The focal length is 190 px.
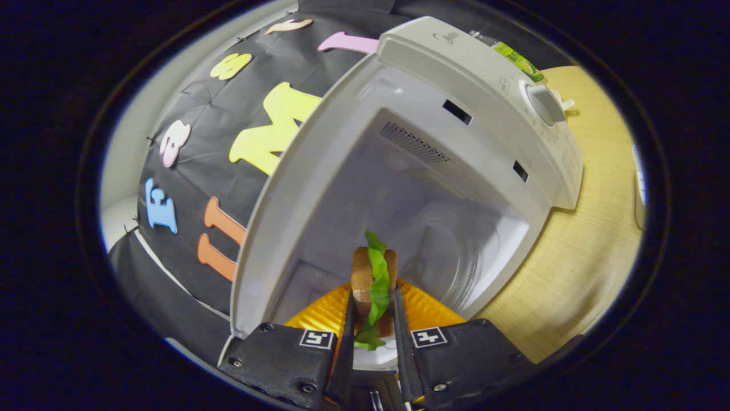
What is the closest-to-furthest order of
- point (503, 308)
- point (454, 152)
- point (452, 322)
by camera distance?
point (452, 322) → point (454, 152) → point (503, 308)

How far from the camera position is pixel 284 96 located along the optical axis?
44.1cm

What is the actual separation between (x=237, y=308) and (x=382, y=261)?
0.428 feet

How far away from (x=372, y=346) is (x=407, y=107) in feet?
0.576

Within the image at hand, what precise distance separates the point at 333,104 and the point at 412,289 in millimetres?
143

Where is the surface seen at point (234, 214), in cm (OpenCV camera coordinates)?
(-44.3, 1.8, 48.6)

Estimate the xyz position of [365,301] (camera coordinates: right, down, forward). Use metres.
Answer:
(-0.002, 0.069, 0.108)

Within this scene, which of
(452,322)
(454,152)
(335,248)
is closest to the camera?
(452,322)

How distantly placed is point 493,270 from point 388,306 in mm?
118

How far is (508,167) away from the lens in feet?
0.343

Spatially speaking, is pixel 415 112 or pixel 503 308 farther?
pixel 503 308

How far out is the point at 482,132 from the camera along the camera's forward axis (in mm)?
94

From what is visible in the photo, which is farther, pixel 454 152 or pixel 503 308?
pixel 503 308

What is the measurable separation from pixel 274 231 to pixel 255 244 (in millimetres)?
17

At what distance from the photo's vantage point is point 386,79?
7.6 cm

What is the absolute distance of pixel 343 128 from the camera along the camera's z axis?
0.081 meters

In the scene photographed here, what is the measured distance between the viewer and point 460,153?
0.098m

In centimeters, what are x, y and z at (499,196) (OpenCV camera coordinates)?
(10.5, -1.3, 11.8)

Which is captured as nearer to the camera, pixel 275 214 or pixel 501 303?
pixel 275 214

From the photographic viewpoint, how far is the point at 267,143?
468 mm

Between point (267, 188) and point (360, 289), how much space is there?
0.091 metres

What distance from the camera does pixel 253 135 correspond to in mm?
460

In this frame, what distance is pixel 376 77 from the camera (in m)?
0.075
